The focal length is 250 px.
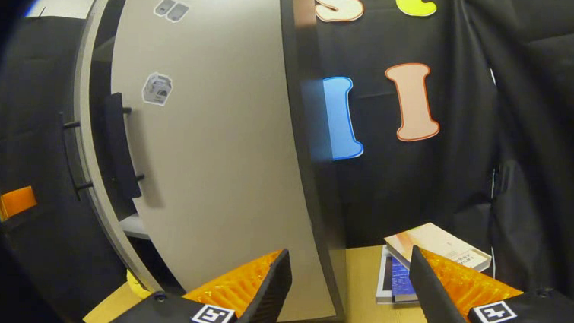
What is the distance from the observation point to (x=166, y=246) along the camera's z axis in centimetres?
30.8

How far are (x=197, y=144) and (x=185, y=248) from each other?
17.1cm

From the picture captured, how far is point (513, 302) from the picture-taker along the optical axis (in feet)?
0.152

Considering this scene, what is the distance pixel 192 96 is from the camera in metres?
0.256

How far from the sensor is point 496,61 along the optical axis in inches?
19.82

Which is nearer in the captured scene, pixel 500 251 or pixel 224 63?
pixel 224 63

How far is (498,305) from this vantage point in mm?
50

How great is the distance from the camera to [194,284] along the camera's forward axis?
329 mm

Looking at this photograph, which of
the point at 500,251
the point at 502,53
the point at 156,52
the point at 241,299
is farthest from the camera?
the point at 500,251

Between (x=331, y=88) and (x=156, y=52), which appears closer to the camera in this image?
(x=156, y=52)

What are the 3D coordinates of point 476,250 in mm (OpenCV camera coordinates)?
(431, 256, 412)

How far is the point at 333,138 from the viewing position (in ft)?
2.313

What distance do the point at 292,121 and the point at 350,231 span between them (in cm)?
65.5

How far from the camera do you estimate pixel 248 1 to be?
0.227 meters

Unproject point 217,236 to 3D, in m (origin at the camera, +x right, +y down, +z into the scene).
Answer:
(-0.095, 0.110, 0.298)

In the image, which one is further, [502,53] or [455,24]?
[455,24]

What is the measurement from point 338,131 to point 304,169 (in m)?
0.464

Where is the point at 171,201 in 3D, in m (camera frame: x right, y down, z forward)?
(-0.153, 0.058, 0.288)

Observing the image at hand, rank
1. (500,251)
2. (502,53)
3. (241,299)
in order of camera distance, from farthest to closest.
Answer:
(500,251)
(502,53)
(241,299)

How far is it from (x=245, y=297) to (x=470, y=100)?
0.903m

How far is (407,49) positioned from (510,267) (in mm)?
979

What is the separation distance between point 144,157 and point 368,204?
691mm

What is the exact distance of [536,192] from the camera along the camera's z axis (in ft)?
1.447
